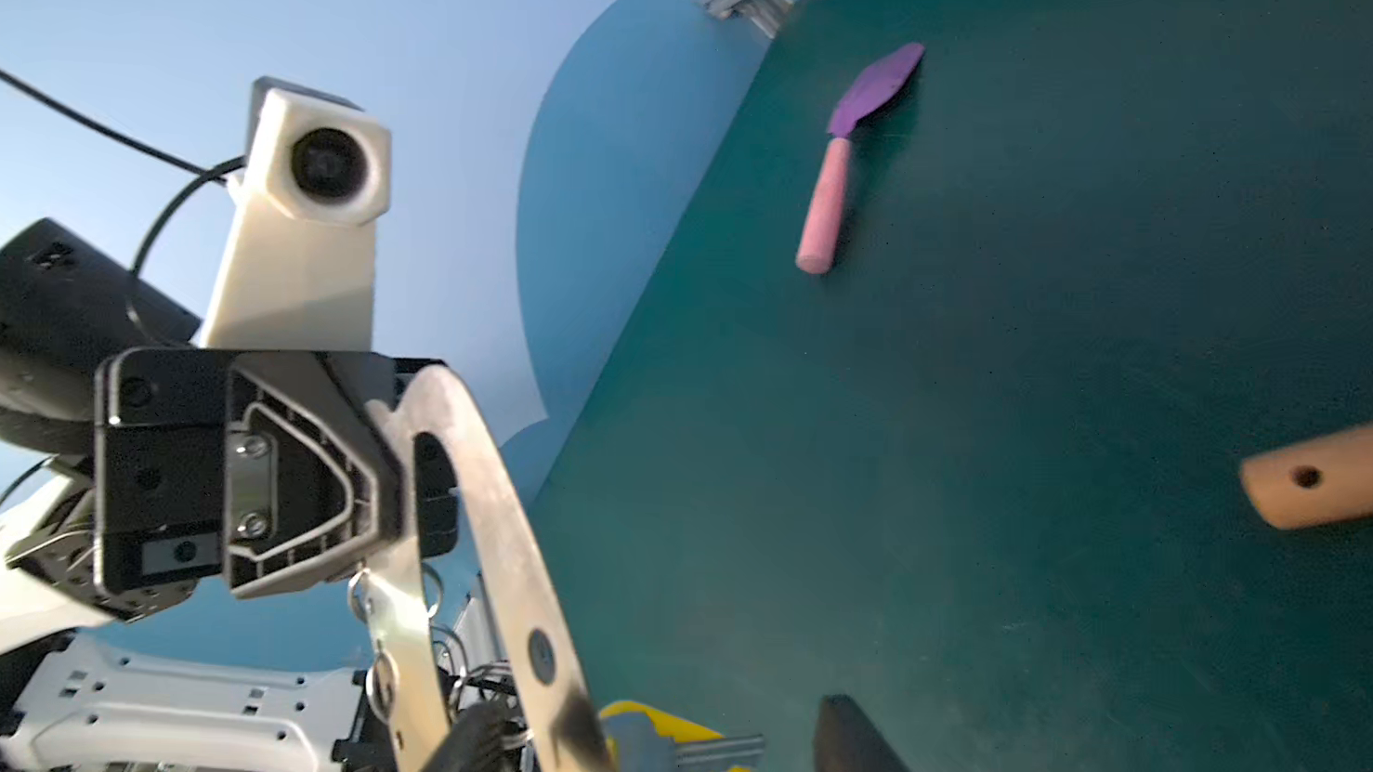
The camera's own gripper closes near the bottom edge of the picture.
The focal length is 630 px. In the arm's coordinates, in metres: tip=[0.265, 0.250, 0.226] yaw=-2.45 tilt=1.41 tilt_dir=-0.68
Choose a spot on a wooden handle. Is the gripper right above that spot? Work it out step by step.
Wooden handle: at (1366, 467)
Spot straight below the gripper: (645, 728)
Error right in the image: about 0.101 m
Error up in the image: about 0.080 m
Image right, in the arm's axes = (cos(yaw), sin(yaw)) = (cos(-2.45), sin(-2.45)) = (-0.770, -0.638)
Image up, in the arm's axes = (-sin(yaw), cos(yaw)) = (0.638, -0.770)
Move = error right * image right + error up * image up = 0.101 * (-0.770, -0.638) + 0.080 * (0.638, -0.770) = (-0.027, -0.126) m
New position = tip + move = (0.265, 0.250) + (-0.027, -0.126) = (0.238, 0.124) m
Distance to move = sqrt((-0.027)^2 + (-0.126)^2) = 0.129 m
Lined up (within 0.02 m)? 0.129 >= 0.02, so no
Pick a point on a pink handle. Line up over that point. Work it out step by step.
Pink handle: at (828, 196)
Spot straight below the gripper: (645, 728)
Error right in the image: about -0.007 m (measured parallel to the ground, though from here the point appears right of the landing spot)
Error up in the image: about 0.398 m
Image right, in the arm's axes = (cos(yaw), sin(yaw)) = (cos(-2.45), sin(-2.45)) = (-0.770, -0.638)
Image up, in the arm's axes = (-sin(yaw), cos(yaw)) = (0.638, -0.770)
Move = error right * image right + error up * image up = -0.007 * (-0.770, -0.638) + 0.398 * (0.638, -0.770) = (0.259, -0.302) m
New position = tip + move = (0.265, 0.250) + (0.259, -0.302) = (0.524, -0.052) m
Distance to move = sqrt(0.259^2 + (-0.302)^2) = 0.398 m
Lined up before the move (within 0.02 m)? 0.398 >= 0.02, so no
